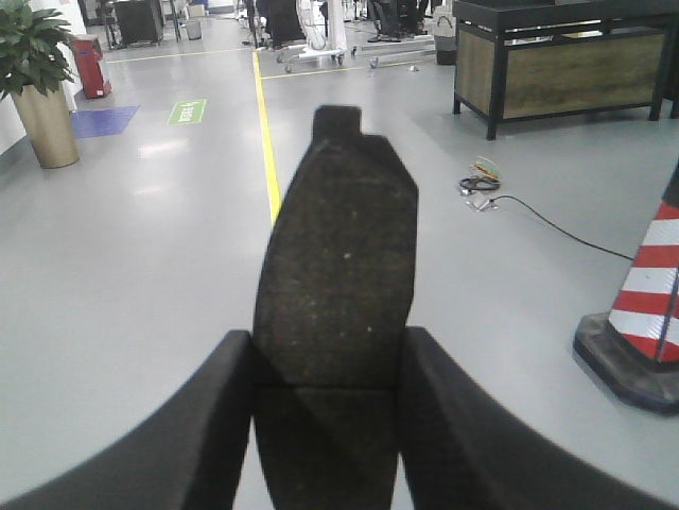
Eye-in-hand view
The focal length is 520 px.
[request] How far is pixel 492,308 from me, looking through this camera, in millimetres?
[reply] 1752 millimetres
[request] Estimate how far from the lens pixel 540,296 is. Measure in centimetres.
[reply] 178.7 centimetres
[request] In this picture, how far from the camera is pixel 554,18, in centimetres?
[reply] 287.6 centimetres
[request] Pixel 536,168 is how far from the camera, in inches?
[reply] 108.6 inches
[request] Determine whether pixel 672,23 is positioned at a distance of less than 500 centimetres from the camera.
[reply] Yes
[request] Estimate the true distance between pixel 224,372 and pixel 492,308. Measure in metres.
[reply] 1.763 metres
